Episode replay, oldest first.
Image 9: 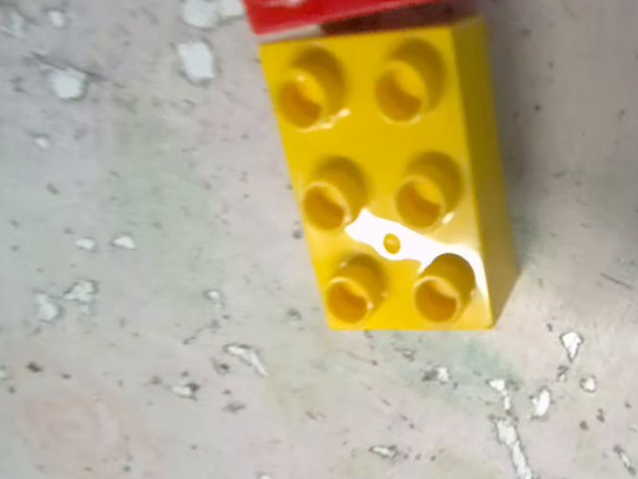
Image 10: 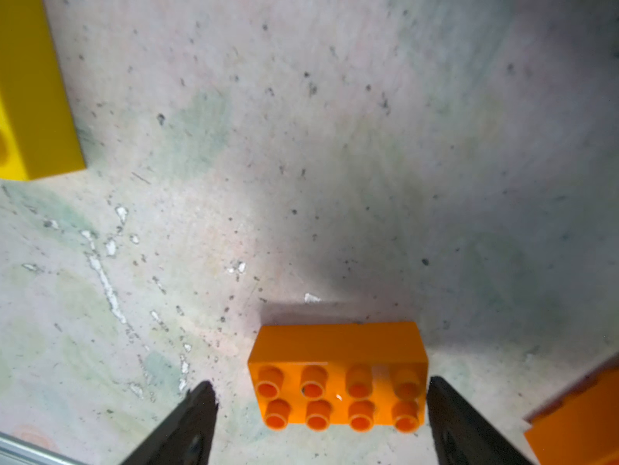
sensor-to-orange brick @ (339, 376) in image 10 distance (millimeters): 92
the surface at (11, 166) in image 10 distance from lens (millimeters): 75
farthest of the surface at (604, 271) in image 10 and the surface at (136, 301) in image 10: surface at (136, 301) in image 10
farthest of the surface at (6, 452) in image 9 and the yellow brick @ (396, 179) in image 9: surface at (6, 452) in image 9
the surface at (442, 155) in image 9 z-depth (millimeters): 105
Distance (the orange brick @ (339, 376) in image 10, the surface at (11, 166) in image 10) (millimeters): 115
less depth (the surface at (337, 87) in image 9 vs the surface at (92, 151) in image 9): surface at (337, 87) in image 9
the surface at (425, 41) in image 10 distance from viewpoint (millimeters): 70
